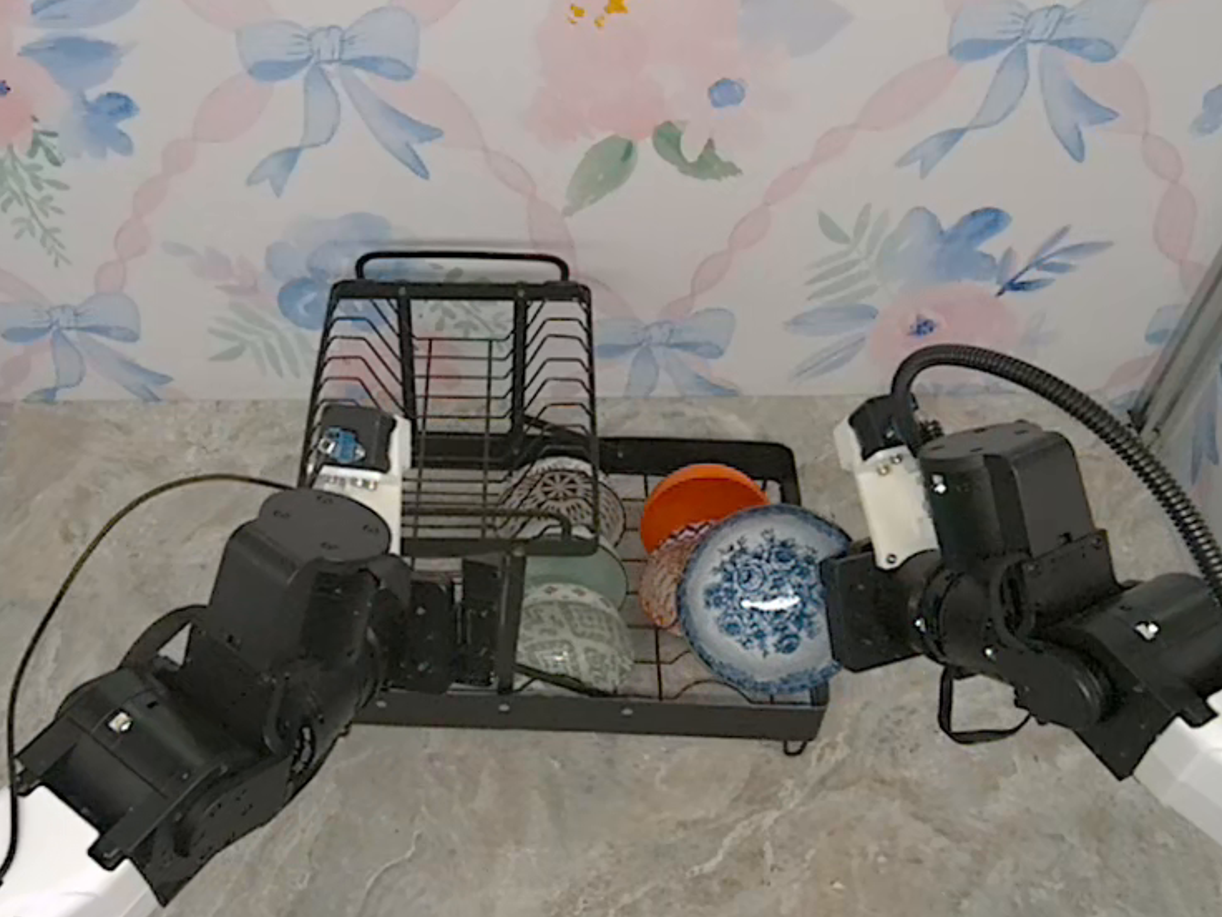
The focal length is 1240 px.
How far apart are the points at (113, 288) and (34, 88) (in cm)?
19.9
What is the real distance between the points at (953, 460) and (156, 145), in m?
0.740
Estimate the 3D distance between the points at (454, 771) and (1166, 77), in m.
0.801
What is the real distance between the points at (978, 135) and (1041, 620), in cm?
62.7
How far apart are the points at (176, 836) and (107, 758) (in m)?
0.041
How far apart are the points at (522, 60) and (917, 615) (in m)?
0.576
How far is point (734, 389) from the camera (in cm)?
125.0
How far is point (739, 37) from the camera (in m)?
0.974
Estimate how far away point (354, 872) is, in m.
0.931
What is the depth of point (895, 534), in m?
0.679
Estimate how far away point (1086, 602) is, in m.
0.575
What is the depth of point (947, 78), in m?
1.001
